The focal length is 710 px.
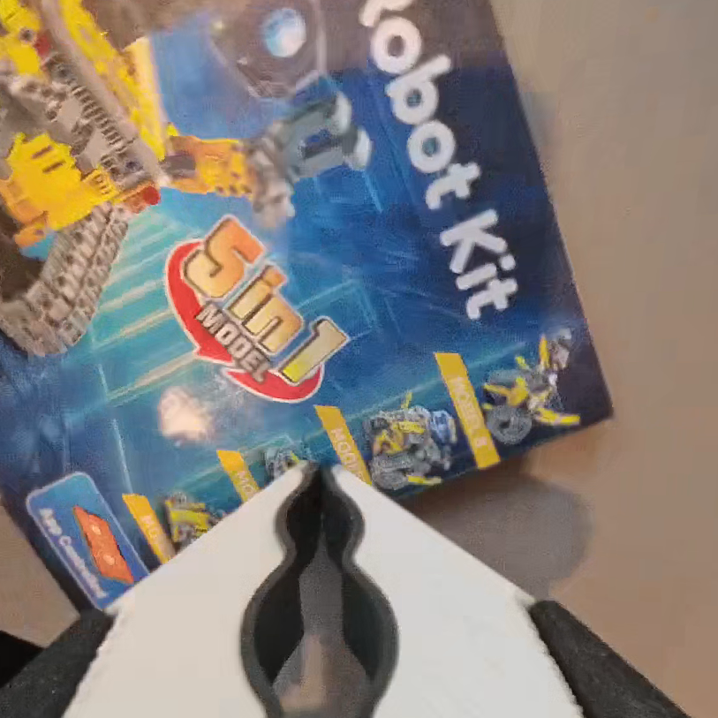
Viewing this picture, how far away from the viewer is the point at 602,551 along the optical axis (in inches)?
6.24

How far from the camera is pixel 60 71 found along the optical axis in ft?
0.45

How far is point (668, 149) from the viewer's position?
0.14 meters

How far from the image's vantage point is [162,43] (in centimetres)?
13.4

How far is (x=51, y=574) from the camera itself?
15.9 centimetres

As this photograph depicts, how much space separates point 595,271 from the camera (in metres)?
0.15

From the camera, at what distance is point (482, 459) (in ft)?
0.48

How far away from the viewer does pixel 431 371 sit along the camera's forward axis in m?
0.14

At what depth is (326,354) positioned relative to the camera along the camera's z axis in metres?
0.14
